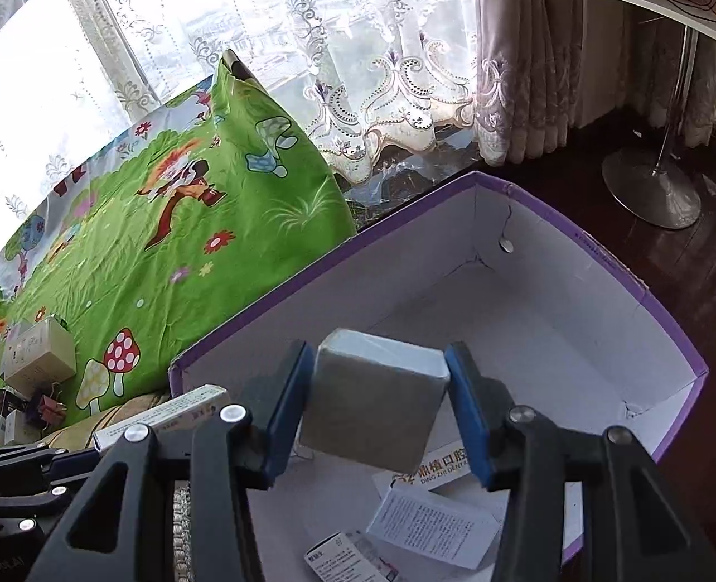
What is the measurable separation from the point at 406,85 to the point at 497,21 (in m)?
0.31

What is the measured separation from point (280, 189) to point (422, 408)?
266 millimetres

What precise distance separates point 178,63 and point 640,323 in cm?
86.2

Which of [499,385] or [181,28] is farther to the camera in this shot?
[181,28]

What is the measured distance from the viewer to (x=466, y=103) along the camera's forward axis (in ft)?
3.13

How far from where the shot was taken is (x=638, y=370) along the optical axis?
0.19m

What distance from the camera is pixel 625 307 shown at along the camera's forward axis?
0.596 feet

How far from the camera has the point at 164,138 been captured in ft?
1.76

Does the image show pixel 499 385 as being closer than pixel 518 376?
Yes

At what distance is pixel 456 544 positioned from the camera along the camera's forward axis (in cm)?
18.3

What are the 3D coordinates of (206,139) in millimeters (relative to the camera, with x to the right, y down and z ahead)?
(-252, -239, 481)

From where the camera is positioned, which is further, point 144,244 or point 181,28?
point 181,28

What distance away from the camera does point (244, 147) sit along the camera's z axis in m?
0.37

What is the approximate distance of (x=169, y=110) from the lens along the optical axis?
22.42 inches

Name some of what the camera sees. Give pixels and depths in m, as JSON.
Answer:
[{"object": "silver-grey square box", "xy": [375, 403], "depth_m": 0.103}, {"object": "lamp stand", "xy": [653, 191], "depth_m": 0.827}]

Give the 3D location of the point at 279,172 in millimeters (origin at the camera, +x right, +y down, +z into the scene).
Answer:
(-79, -116, 321)

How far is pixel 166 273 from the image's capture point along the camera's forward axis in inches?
12.24

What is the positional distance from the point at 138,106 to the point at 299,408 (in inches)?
30.91
